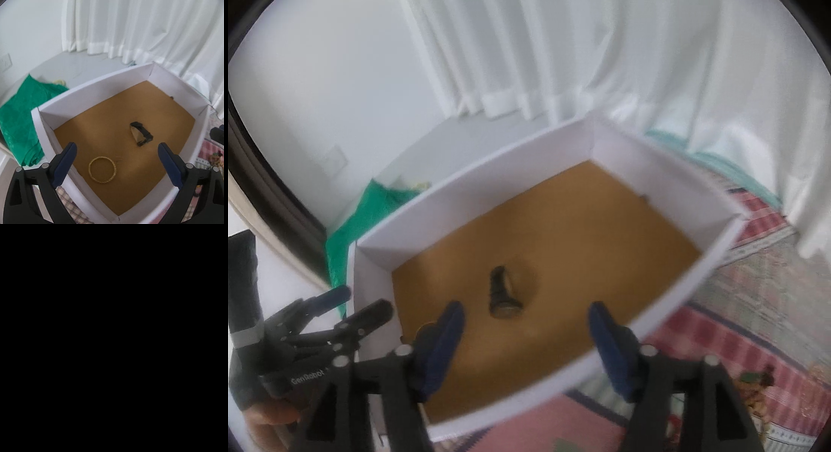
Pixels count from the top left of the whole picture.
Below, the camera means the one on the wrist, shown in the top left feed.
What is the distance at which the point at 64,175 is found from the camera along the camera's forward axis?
0.240 feet

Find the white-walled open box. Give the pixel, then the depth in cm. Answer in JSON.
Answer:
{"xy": [90, 89], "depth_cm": 27.3}

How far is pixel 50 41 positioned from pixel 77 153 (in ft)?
2.474

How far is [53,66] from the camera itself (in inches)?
20.98

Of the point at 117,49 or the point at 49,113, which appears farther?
the point at 117,49

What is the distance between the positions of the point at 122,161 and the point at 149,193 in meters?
0.111

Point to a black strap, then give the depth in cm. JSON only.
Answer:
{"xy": [140, 133], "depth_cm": 26.3}

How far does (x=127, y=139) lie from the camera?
0.278 meters

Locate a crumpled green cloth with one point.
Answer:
[19,118]

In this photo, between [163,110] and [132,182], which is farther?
[163,110]

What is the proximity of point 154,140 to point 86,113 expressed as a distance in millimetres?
218

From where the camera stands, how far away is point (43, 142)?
15.3cm

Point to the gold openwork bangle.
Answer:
(103, 169)

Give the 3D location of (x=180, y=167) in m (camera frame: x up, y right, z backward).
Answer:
(-0.042, 0.052, -0.060)

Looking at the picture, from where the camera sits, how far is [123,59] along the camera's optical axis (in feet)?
1.846

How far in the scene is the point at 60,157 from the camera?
0.077 metres

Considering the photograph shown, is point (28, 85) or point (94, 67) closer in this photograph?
point (28, 85)

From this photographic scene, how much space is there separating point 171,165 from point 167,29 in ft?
1.807

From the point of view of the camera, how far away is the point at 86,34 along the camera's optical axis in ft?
1.870

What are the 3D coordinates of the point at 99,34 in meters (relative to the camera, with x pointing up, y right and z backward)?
(0.485, -0.087, -0.529)

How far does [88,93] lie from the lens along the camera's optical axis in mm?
281
